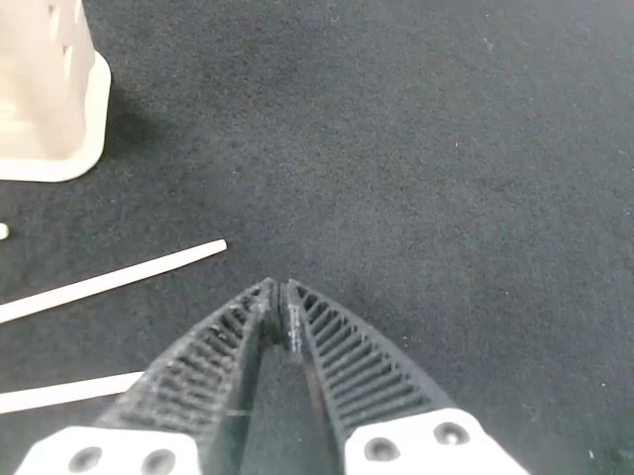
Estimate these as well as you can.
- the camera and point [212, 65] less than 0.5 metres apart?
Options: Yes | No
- Yes
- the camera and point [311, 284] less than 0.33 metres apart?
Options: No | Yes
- Yes
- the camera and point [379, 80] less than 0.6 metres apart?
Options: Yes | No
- Yes
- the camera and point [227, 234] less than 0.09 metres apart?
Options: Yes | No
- No
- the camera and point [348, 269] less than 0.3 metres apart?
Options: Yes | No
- Yes
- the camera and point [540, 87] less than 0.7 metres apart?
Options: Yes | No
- Yes
